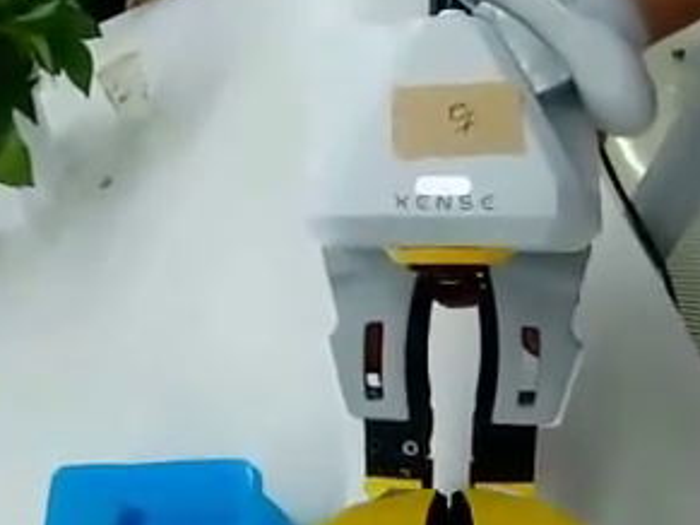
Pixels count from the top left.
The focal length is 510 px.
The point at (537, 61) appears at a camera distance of 4 inches.
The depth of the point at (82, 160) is 24 inches.
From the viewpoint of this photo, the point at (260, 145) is 19 inches away.
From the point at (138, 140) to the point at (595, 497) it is 24 inches.
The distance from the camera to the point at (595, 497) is 8 inches.
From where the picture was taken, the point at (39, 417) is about 12 inches away.
